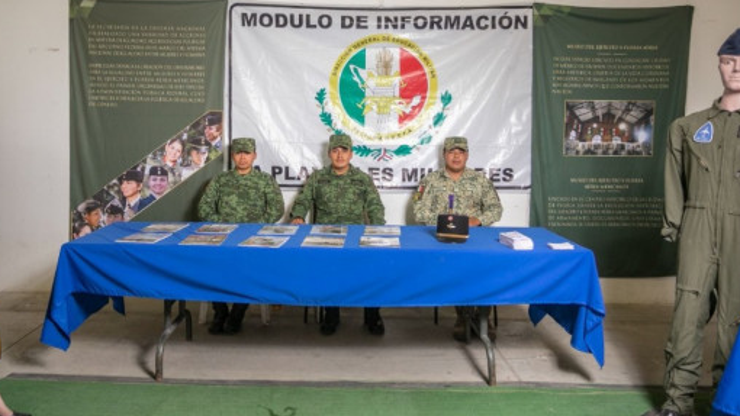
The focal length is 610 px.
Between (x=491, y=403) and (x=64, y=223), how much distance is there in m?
2.88

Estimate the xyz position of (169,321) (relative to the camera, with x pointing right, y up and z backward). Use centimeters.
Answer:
(-94, -53, -281)

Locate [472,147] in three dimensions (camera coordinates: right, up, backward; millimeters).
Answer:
(651, 395, -3966)

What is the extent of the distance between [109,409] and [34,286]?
1931 millimetres

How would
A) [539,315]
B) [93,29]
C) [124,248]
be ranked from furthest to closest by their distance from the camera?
[93,29], [539,315], [124,248]

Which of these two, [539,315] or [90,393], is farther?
[539,315]

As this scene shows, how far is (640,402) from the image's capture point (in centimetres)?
267

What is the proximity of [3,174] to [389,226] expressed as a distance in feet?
8.49

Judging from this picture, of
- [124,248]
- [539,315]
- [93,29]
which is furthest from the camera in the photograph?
[93,29]

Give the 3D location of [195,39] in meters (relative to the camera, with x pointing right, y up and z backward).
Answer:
(-1.11, 1.07, -3.76)

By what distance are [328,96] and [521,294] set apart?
6.26ft

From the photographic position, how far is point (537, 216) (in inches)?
159

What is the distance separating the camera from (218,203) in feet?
11.9

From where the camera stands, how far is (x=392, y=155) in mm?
3950

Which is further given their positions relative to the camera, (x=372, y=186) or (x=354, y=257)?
(x=372, y=186)

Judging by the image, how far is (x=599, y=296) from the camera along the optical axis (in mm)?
2621

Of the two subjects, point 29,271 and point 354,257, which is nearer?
point 354,257

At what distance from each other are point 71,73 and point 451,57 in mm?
2431

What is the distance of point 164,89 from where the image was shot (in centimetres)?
378

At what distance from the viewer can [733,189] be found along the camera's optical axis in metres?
2.22

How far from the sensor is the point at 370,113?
391 centimetres

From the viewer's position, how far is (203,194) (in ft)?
12.1

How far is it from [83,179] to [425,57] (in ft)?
7.67
